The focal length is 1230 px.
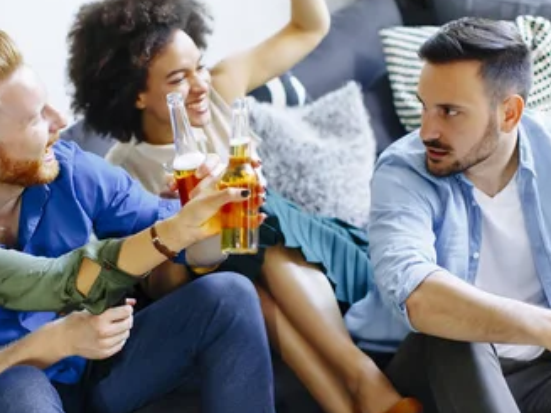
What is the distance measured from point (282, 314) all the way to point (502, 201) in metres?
0.52

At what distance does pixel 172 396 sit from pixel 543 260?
0.80 m

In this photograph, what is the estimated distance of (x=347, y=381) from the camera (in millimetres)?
2573

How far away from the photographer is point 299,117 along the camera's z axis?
10.6 ft

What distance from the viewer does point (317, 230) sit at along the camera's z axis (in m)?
2.74

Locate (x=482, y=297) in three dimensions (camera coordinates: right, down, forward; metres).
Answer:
(0.38, 0.17, 2.24)

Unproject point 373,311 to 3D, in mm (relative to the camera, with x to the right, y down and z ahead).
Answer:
(208, 223, 2617)

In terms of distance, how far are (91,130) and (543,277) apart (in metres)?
1.12

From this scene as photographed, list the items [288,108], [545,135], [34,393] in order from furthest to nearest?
[288,108], [545,135], [34,393]

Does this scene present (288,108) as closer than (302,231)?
No

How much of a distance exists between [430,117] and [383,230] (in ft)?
0.79

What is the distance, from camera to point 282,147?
3054 millimetres

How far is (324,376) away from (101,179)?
621 millimetres

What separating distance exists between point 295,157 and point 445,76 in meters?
0.71

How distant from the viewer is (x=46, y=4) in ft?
10.8

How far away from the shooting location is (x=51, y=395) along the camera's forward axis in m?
2.19

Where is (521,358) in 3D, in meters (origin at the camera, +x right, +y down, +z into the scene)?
(0.50, 0.31, 2.54)

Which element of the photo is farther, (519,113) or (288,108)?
(288,108)

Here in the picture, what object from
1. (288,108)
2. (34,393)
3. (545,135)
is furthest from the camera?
(288,108)

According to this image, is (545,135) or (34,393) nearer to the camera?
(34,393)

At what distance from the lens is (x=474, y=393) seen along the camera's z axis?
7.41ft

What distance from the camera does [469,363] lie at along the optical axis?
2275 mm

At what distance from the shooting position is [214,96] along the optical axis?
2.95 meters
